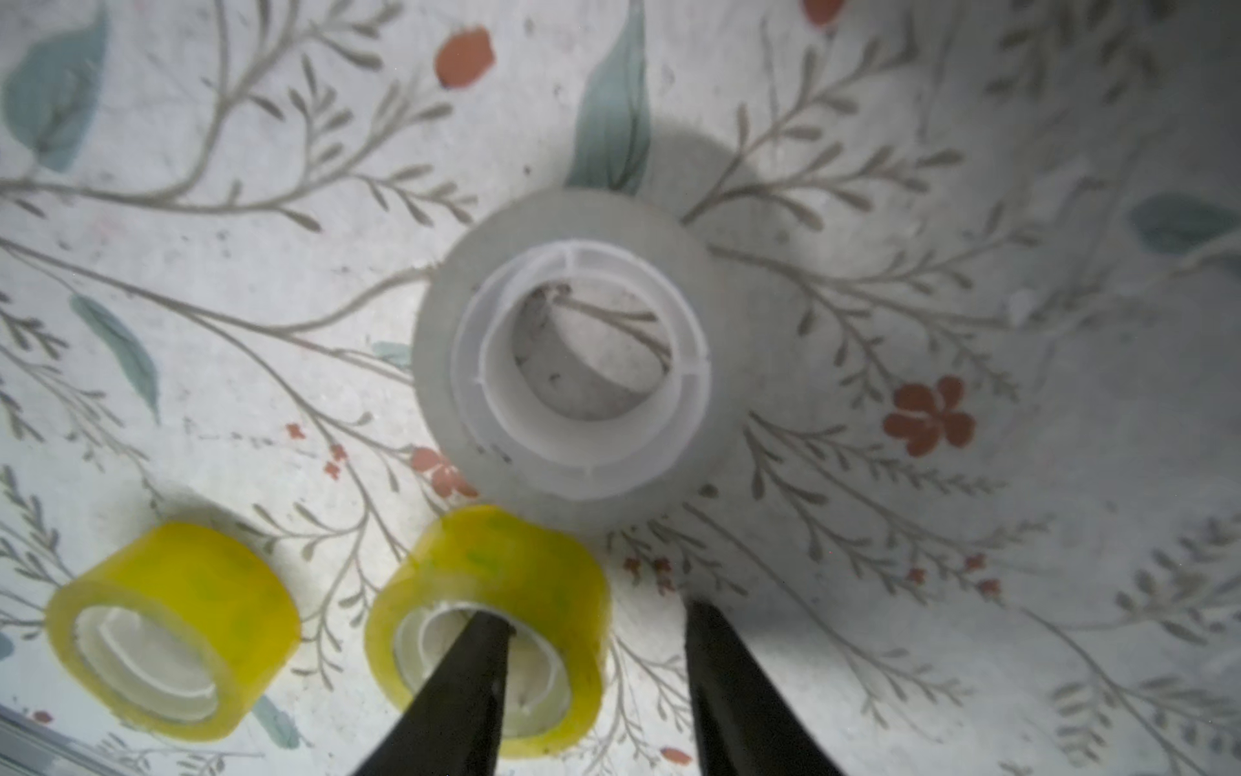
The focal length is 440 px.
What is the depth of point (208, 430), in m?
0.096
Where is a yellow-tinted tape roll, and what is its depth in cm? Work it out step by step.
Location: (217, 623)
Endpoints: (103, 561), (257, 698)
Size in the image = √((257 - 103)² + (698 - 561)²) = 206 px
Physical size ≈ 4.4 cm
Depth = focal length × physical size / size in the image = 440 × 4.4 / 206 = 9.4 cm
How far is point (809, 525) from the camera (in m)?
0.084
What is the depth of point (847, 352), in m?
0.072
